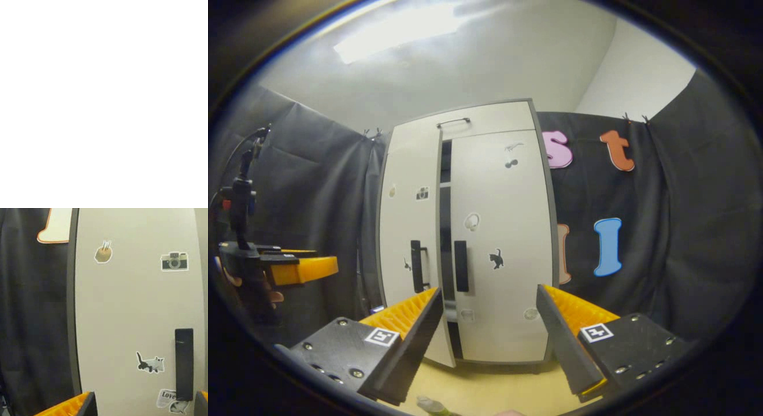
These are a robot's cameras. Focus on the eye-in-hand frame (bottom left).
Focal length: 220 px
What depth would a depth sensor at the camera report for the spot at pixel (23, 225), in inches? Say it as you would aloud.
Thirty-one inches

Please tell me the depth of the spot at pixel (94, 290) as seen from the camera. Answer in inches. Say it as you would aloud.
Fifteen inches

How far into the scene is the spot at pixel (125, 390), counting from the camera, in inches? Say it as you would aloud.
Fourteen inches

What is the distance between the camera and the spot at pixel (25, 310), in inches? Say it as you would aloud.
Thirty-one inches

Tell me whether the spot at pixel (100, 334) is closer to the camera than the spot at pixel (33, 256). Write 1 for yes and 0 for no.
1

